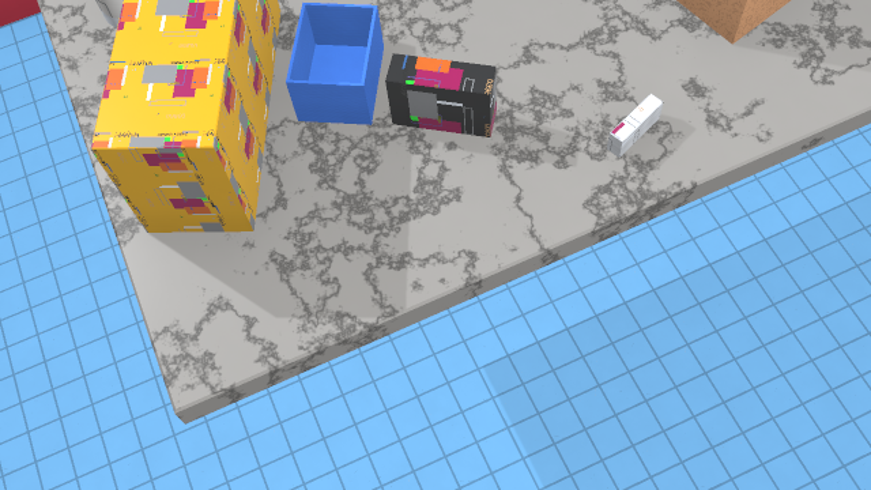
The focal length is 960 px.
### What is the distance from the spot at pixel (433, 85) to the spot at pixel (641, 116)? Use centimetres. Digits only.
16.5

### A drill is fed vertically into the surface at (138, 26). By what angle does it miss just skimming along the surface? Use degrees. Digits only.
90

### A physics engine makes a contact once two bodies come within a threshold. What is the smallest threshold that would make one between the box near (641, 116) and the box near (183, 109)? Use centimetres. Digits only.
27.7

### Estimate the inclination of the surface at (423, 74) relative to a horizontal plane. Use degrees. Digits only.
0

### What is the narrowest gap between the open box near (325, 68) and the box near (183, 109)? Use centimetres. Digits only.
2.6

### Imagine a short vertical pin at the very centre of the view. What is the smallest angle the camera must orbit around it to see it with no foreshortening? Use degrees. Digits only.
62

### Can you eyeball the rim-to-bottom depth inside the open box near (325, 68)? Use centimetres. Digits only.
5.0

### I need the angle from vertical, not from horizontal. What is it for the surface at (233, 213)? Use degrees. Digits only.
0

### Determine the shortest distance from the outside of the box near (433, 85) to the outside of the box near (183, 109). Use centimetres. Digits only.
10.5

